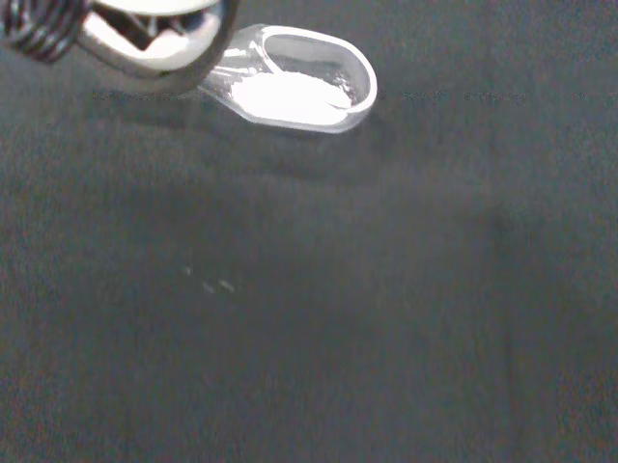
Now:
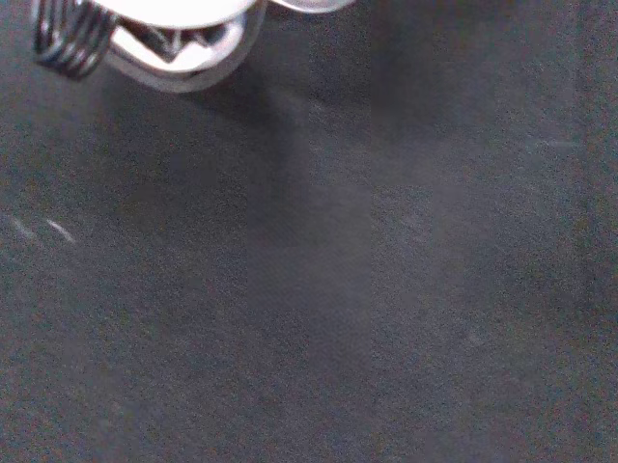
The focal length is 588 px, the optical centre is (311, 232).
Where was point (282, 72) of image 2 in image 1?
[322, 175]
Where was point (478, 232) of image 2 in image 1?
[446, 250]
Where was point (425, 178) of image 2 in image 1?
[412, 224]
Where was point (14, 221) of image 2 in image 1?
[203, 284]
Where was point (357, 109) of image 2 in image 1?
[368, 189]
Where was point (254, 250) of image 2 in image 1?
[326, 280]
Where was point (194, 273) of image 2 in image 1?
[298, 297]
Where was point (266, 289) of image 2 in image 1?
[336, 300]
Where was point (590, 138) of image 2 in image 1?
[506, 182]
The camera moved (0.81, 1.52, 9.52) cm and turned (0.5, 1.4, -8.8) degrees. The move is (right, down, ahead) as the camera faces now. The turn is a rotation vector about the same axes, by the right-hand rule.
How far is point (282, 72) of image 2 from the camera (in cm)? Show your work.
In image 1: (322, 175)
Lens distortion: small
Corrected for the turn = (322, 175) rotated by (-0.5, -1.4, 8.8) degrees = (316, 181)
Disparity in y = 181 - 72 = 109 px
Pixels from centre = 181 - 232 = -51 px
Depth = (focal length × move down - pixels from centre × move ahead) / disparity = (588 × 1.52 - (-51) × 9.52) / 109 = (893.76 - (-485.52)) / 109 = 1379.28 / 109 = 12.7 cm
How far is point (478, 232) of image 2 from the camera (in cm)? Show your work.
In image 1: (446, 250)
Lens distortion: small
Corrected for the turn = (446, 250) rotated by (-0.5, -1.4, 8.8) degrees = (426, 274)
Disparity in x = 426 - 478 = -52 px
Pixels from centre = 426 - 311 = 115 px
Depth = (focal length × move right - pixels from centre × move ahead) / disparity = (588 × 0.81 - 115 × 9.52) / (-52) = (476.28 - 1094.8) / (-52) = -618.52 / (-52) = 11.9 cm
